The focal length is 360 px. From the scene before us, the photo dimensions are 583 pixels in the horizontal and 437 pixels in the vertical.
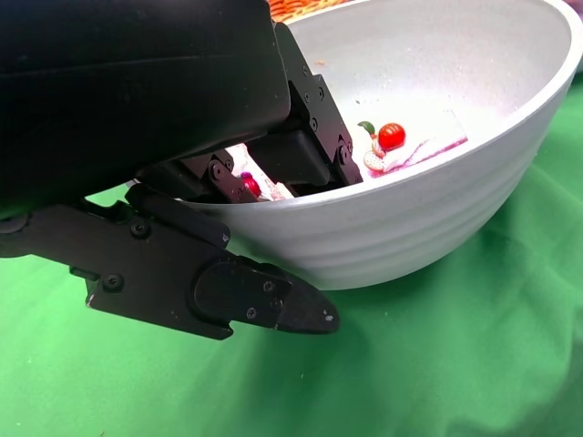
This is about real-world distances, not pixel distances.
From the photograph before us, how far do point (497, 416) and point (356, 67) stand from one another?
237mm

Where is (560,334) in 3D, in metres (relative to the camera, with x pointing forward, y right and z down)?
(0.148, 0.110, 0.048)

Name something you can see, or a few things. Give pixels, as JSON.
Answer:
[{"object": "bowl", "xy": [429, 208]}]

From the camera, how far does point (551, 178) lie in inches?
8.03

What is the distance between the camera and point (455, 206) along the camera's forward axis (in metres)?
0.127

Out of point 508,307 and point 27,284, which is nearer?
point 508,307

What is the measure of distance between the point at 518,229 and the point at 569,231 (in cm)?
2.3

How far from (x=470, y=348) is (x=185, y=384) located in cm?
13.7

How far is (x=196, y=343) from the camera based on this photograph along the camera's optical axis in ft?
0.638

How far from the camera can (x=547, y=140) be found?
0.227 m

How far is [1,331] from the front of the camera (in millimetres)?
240

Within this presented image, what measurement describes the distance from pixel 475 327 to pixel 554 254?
0.188 feet

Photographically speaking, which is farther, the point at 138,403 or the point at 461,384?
the point at 138,403

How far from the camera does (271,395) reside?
163 millimetres

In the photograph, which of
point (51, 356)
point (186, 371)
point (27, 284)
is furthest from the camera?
point (27, 284)

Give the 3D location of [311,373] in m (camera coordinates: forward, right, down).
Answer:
(0.165, 0.006, 0.072)

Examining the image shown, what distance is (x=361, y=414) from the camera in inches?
5.78

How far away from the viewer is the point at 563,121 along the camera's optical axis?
0.775 ft
